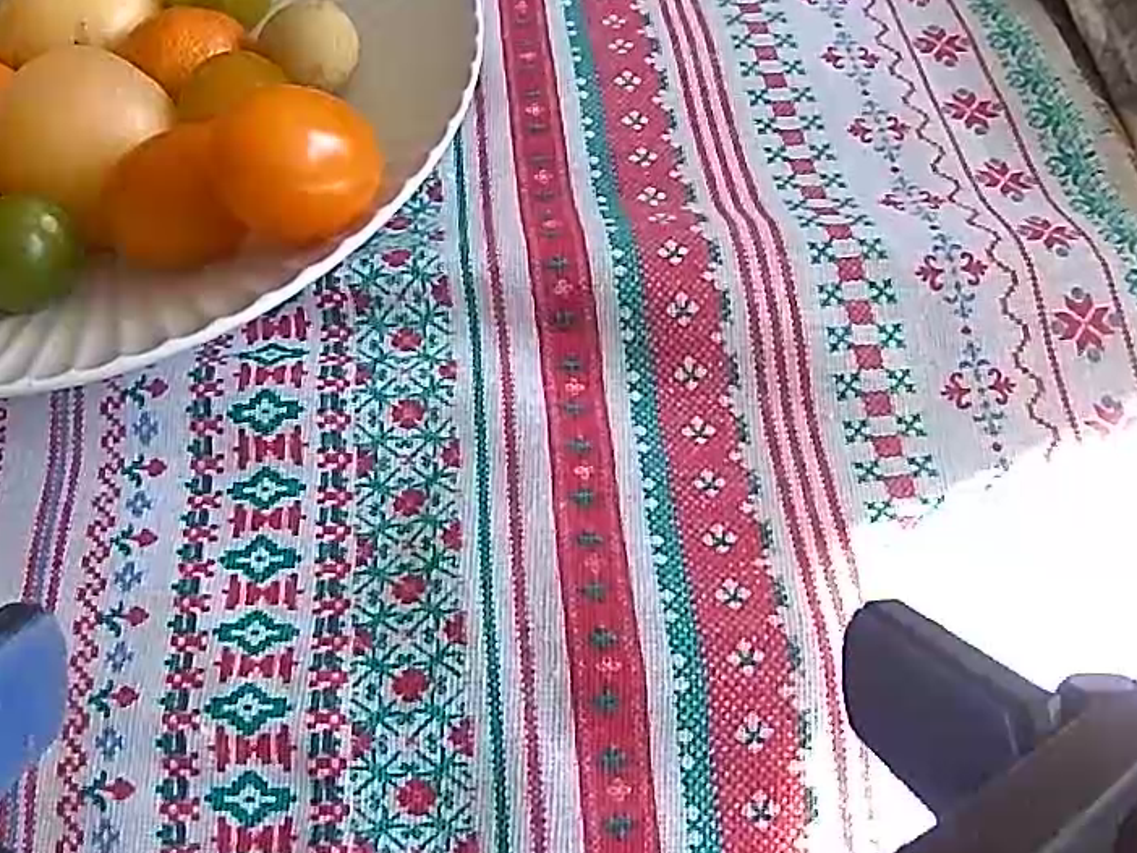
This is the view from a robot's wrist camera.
Does the orange tomato near (x=297, y=164) measure less than 5 cm from side to side? Return a boolean. Answer: true
How far does the orange tomato near (x=297, y=164) lie from the point of view of this shot? Answer: approximately 23.5 cm
